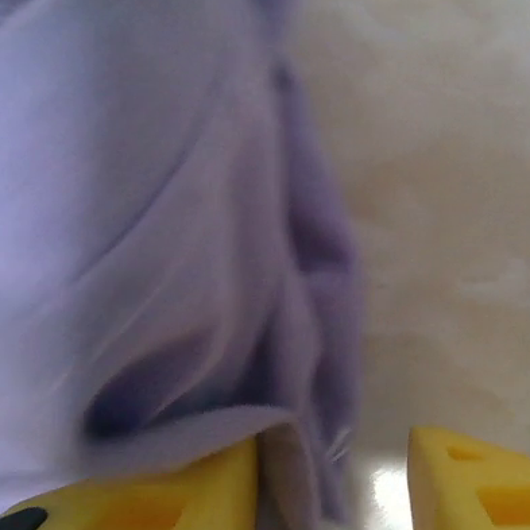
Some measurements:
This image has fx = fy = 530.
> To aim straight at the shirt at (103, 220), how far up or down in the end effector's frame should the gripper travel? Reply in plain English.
Jog 4.2 cm up.
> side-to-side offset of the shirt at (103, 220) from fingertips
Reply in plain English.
I'd say 3.5 cm to the left.
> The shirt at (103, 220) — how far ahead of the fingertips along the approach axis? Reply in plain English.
0.6 cm along the approach axis.
